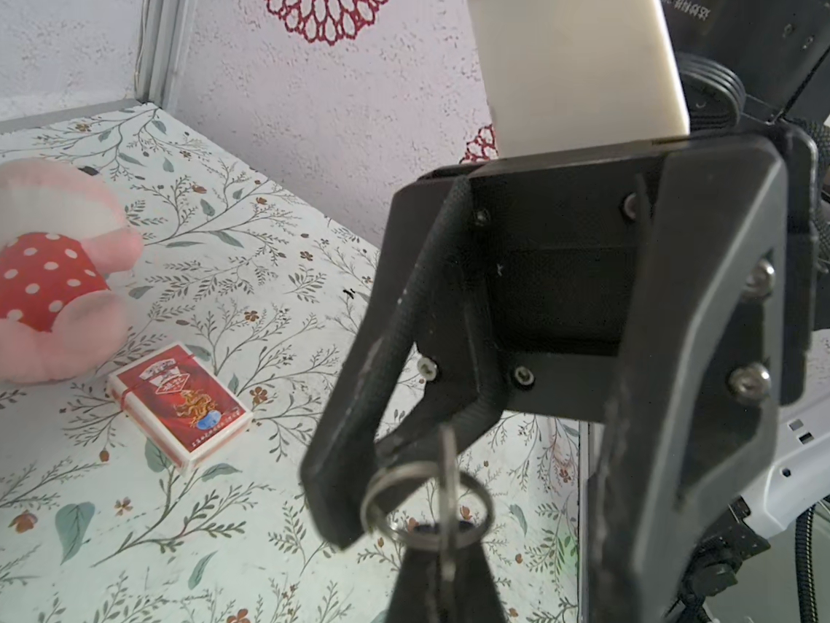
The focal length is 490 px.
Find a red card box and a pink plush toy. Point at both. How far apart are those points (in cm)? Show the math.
Red card box: at (189, 413), depth ≈ 36.6 cm
Pink plush toy: at (39, 231), depth ≈ 36.6 cm
Offset across the image ≈ 17.0 cm
Depth offset = 36.6 - 36.6 = 0.0 cm
Total distance = √(offset across the image² + depth offset²) = √(17.0² + 0.0²) = 17.0 cm
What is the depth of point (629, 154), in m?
0.112
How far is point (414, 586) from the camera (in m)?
0.074
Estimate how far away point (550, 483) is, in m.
0.514
